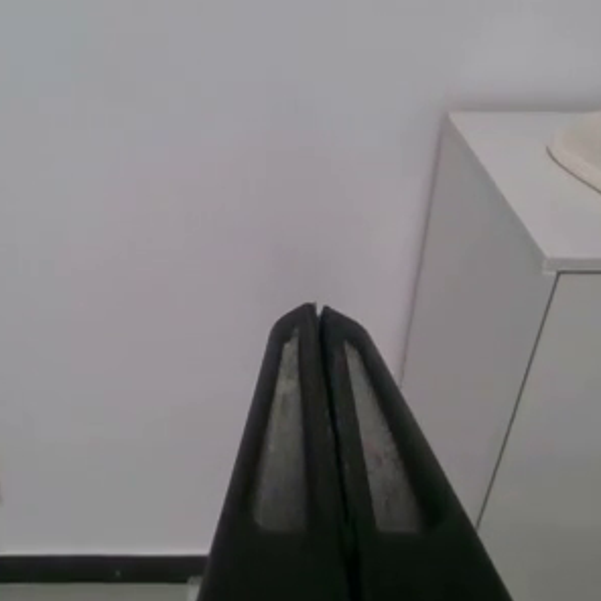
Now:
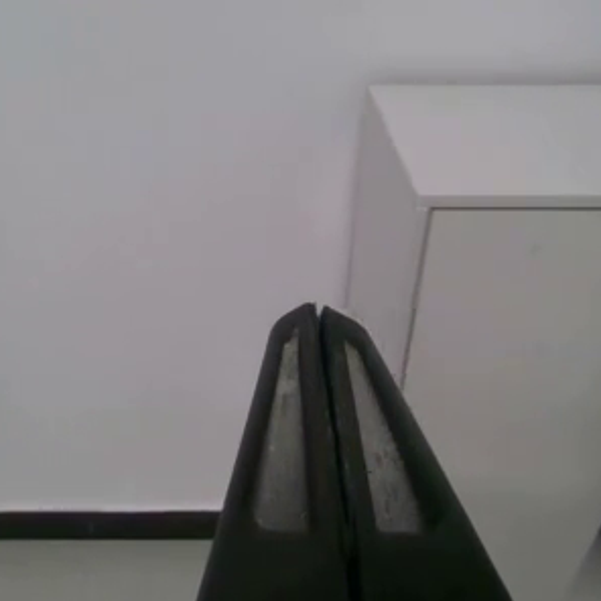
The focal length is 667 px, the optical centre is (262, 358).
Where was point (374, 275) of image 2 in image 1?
[456, 326]
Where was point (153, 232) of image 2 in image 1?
[197, 268]
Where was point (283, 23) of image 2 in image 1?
[353, 41]
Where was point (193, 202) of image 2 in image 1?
[244, 236]
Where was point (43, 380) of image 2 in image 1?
[72, 423]
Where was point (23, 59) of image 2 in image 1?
[60, 82]
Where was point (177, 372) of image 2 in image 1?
[217, 415]
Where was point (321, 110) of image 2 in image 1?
[391, 137]
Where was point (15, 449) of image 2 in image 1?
[39, 493]
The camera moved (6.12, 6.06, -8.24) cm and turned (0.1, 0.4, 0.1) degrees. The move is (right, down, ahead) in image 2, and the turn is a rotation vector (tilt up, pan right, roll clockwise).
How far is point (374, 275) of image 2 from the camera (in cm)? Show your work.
Same point in image 1: (456, 326)
Lens distortion: small
Corrected for the turn = (456, 326) rotated by (-0.1, -0.4, -0.1) degrees = (451, 327)
Disparity in x = 451 − 374 = 77 px
Pixels from centre = 451 − 262 = 189 px
Depth = (focal length × move right − pixels from centre × move ahead) ÷ disparity = (667 × 6.12 − 189 × (-8.24)) ÷ 77 = (4082.04 − (-1557.36)) ÷ 77 = 5639.4 ÷ 77 = 73.2 cm
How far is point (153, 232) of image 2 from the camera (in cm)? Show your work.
Same point in image 1: (197, 268)
Lens distortion: small
Corrected for the turn = (197, 268) rotated by (-0.1, -0.4, -0.1) degrees = (192, 269)
Disparity in x = 192 − 153 = 39 px
Pixels from centre = 192 − 262 = -70 px
Depth = (focal length × move right − pixels from centre × move ahead) ÷ disparity = (667 × 6.12 − (-70) × (-8.24)) ÷ 39 = (4082.04 − 576.8) ÷ 39 = 3505.24 ÷ 39 = 89.9 cm
